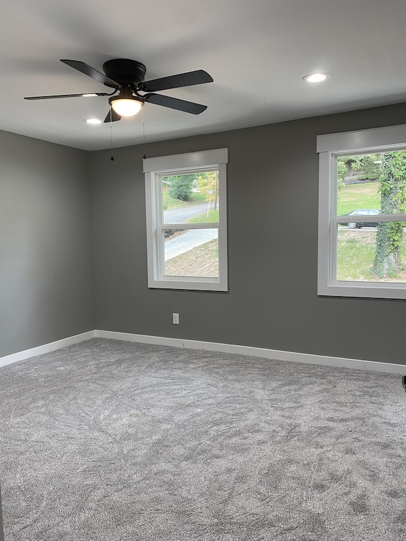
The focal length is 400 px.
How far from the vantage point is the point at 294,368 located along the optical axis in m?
3.92

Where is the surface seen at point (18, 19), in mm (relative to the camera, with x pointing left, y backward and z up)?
(914, -2008, 1246)

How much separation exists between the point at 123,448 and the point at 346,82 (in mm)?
2947

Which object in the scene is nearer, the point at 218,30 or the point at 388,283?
the point at 218,30

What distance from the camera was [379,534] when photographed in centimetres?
174

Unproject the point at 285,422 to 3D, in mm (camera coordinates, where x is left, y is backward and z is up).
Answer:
(-568, -2779, -1045)

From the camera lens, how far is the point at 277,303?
4.21 meters

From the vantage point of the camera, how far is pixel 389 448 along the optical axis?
7.97ft

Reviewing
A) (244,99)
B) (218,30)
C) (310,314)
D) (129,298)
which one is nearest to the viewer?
(218,30)

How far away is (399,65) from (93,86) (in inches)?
82.8

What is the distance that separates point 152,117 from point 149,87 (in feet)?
4.42

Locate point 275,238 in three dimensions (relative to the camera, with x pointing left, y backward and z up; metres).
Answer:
(-0.75, -4.16, 0.33)

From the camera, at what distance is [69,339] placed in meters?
4.96

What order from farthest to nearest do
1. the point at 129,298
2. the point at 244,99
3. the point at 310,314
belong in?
the point at 129,298
the point at 310,314
the point at 244,99

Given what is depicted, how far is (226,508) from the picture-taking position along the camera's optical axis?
6.30ft

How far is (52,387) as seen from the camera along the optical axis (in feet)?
11.6

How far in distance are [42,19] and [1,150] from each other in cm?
245

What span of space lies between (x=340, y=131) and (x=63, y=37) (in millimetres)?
2573

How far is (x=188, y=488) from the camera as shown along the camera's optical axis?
2.08 meters

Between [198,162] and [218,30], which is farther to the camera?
[198,162]

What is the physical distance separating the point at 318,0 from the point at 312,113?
1.92m

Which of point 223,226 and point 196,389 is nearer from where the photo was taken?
point 196,389

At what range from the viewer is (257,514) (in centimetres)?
187
